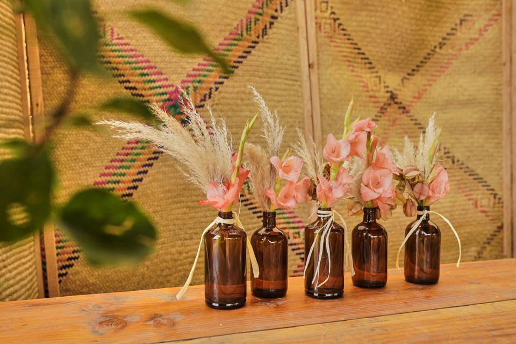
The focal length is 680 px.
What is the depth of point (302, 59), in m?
1.934
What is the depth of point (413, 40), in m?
2.101
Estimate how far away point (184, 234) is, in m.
1.825
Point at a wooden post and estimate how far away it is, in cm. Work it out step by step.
Position in the image: (38, 136)
Edges: (25, 14), (51, 295)
Size in pixels = √((51 − 25)² + (295 − 14)²) = 282 px
True size ≈ 70.3 cm
Depth = focal length × true size ÷ size in pixels = 680 × 70.3 ÷ 282 = 169.5 cm
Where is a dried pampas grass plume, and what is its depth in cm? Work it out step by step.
Position in the image: (186, 141)
Edges: (98, 122), (231, 160)
Size in pixels = √((231 − 98)² + (160 − 122)²) = 138 px
True size ≈ 27.1 cm
Depth = focal length × true size ÷ size in pixels = 680 × 27.1 ÷ 138 = 133.5 cm
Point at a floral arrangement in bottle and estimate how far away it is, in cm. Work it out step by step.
Position in the image: (212, 179)
Edges: (183, 92), (244, 302)
Size in pixels = √((244 − 183)² + (302 − 92)²) = 219 px
True size ≈ 42.9 cm
Depth = focal length × true size ÷ size in pixels = 680 × 42.9 ÷ 219 = 133.2 cm
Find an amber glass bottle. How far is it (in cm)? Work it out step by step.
Position in the image: (224, 265)
Edges: (224, 308), (226, 212)
Size in pixels = √((226 − 224)² + (308 − 212)²) = 96 px
True size ≈ 18.9 cm
Depth = focal length × true size ÷ size in pixels = 680 × 18.9 ÷ 96 = 133.9 cm
